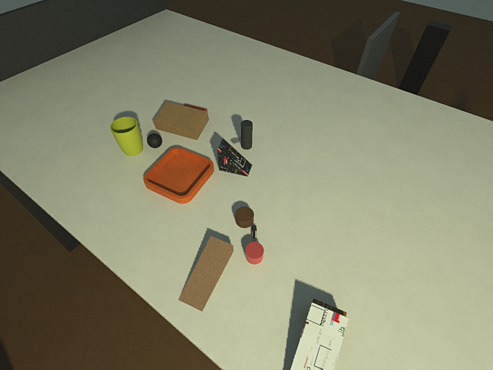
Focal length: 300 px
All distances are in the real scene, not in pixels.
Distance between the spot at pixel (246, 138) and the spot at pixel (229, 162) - 9 centimetres
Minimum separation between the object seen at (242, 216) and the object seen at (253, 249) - 5 centimetres
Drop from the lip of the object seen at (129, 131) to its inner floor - 8 centimetres
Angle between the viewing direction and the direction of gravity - 39°
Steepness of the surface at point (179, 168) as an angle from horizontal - 0°
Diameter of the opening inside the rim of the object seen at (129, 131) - 6 centimetres
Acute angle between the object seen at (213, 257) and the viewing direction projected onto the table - 24°
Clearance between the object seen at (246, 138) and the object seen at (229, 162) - 5 centimetres
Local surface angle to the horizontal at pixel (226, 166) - 90°
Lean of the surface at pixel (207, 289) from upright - 78°
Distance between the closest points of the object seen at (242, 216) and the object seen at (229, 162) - 11 centimetres
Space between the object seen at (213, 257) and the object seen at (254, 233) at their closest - 4 centimetres
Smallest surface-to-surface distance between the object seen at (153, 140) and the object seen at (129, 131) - 1 centimetre
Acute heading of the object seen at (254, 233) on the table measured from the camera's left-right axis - 89°
